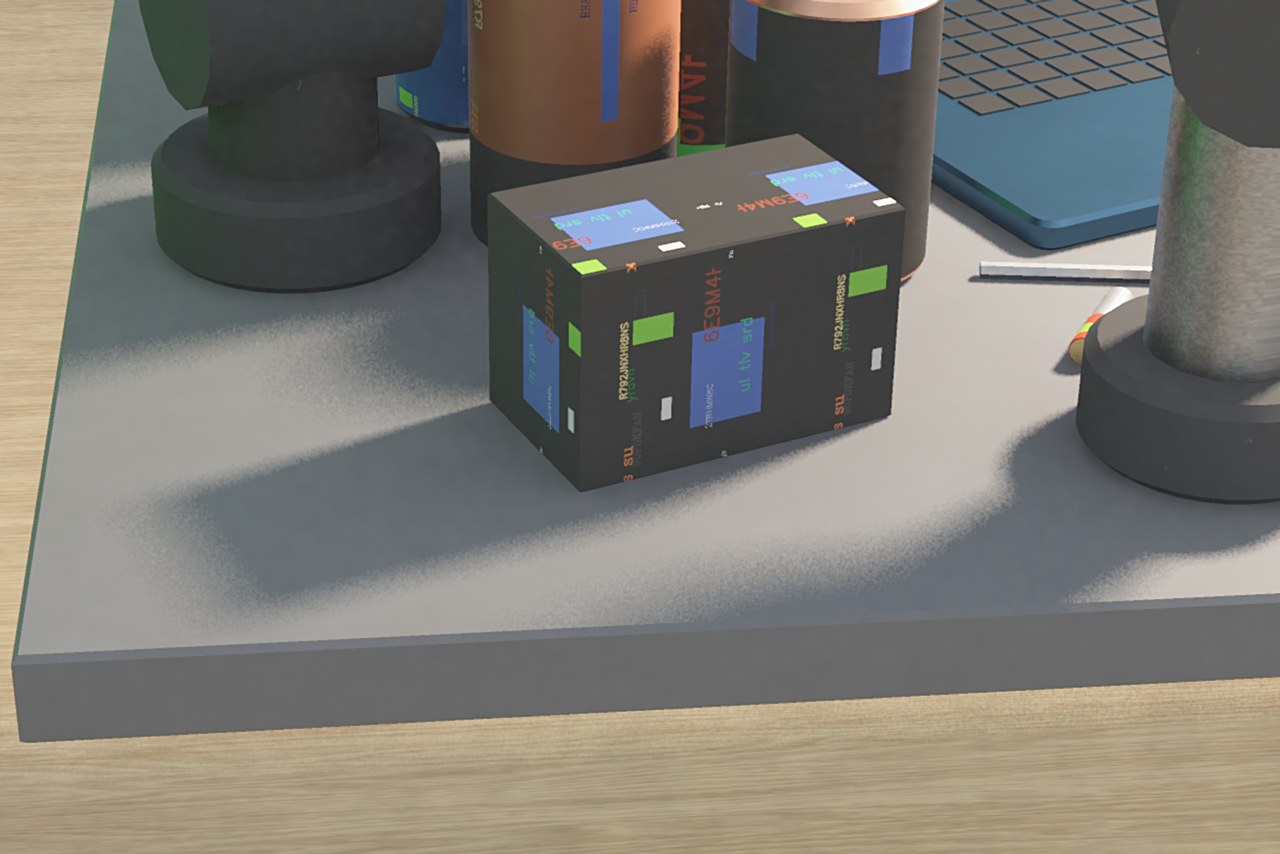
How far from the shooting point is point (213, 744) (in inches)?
83.19

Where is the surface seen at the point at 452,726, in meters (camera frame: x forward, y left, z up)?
(2.139, 0.148, -0.237)

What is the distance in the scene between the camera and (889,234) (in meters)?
0.85

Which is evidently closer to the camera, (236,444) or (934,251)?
(236,444)

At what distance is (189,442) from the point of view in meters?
0.86

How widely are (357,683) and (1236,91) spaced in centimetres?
30.3

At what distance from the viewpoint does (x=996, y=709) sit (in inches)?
85.53

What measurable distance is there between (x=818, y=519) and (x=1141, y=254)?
232 mm

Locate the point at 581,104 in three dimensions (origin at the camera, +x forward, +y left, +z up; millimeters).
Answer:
(946, 20, 113)

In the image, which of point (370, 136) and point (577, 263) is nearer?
point (577, 263)

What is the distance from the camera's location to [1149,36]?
3.784 feet

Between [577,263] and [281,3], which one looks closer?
[577,263]

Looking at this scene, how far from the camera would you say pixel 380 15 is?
0.93 metres

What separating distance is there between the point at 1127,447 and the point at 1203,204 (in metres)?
0.08

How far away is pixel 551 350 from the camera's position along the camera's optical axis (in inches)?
32.69

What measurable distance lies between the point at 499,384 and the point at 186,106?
0.532 ft

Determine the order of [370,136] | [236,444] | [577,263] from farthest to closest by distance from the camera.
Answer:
[370,136] > [236,444] > [577,263]

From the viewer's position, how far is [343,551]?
0.80 meters

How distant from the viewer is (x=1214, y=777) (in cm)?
209.7

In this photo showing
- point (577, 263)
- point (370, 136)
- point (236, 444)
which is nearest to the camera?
point (577, 263)

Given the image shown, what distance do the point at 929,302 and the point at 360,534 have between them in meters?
0.25

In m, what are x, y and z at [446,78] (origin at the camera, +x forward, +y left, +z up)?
(1.067, 0.076, 0.137)

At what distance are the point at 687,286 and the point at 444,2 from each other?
0.579 ft
